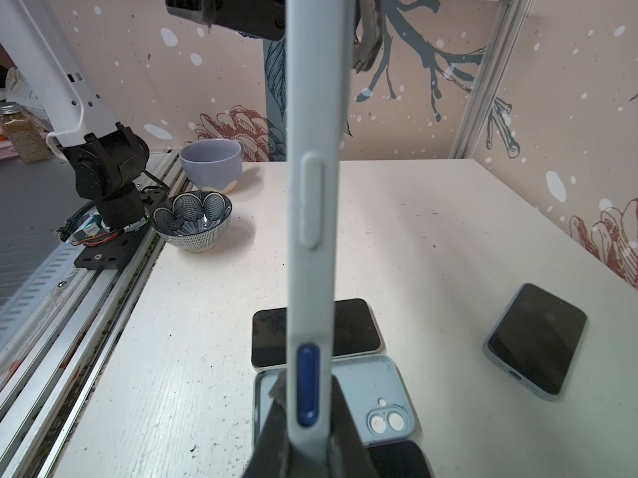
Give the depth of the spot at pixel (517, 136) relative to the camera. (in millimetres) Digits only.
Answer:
619
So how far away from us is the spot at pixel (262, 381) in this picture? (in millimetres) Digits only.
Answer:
280
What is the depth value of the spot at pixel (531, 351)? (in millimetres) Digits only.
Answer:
315
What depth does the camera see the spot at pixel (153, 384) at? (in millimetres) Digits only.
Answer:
274
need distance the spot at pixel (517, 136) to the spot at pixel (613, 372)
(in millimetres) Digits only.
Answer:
482
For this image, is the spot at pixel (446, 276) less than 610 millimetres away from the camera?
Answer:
yes
